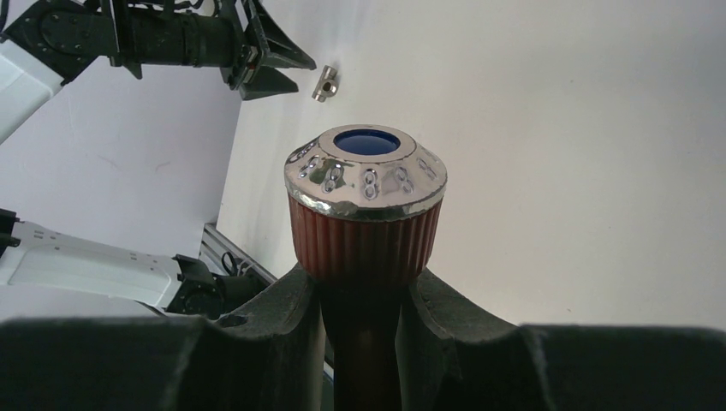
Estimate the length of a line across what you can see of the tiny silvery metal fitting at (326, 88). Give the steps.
Physical span ~ 5.0 cm
Edge pixels: (321, 101), (334, 69)
Span in the image = sqrt((334 - 321)**2 + (101 - 69)**2) = 35 px
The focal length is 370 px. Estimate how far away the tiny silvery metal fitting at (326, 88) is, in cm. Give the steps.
Distance = focal length * physical span / span in the image = 370 * 5.0 / 35 = 52.9 cm
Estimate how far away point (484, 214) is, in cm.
34.2
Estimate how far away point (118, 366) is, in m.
0.03
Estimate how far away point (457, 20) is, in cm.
39.1
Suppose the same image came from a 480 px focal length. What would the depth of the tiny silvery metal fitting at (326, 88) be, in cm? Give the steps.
Distance = focal length * physical span / span in the image = 480 * 5.0 / 35 = 68.6 cm
